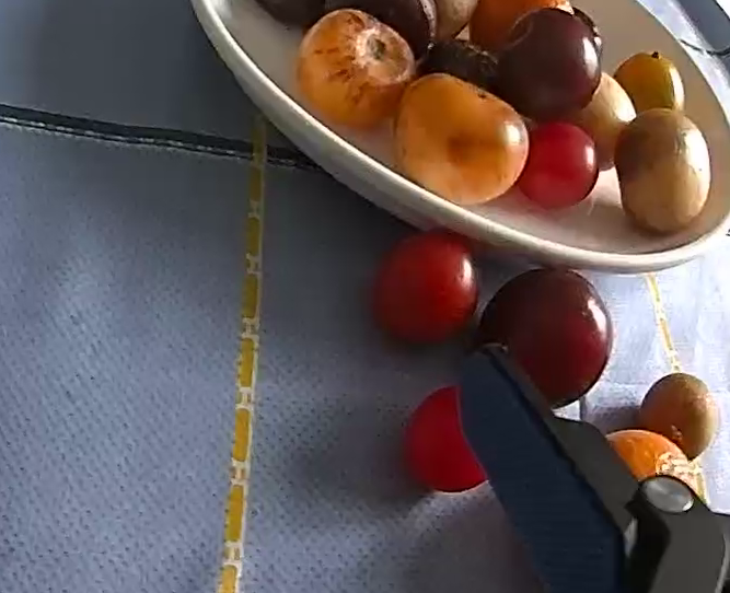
> the point at (494, 504) vs the point at (192, 26), which is further away
the point at (192, 26)
> How far into the scene is the point at (10, 327), counting from the camera? In mm, please.
157 millimeters
> Estimate depth: the point at (554, 256). In mm, please.
186 millimeters
> How far away from the viewer does the point at (338, 260) sit? In mm, please.
206 millimeters
> Camera-to-point at (22, 559) range? In mm, please.
130 millimeters
> From this vantage point, how far off is the point at (427, 400)? In mm, please.
170 millimeters
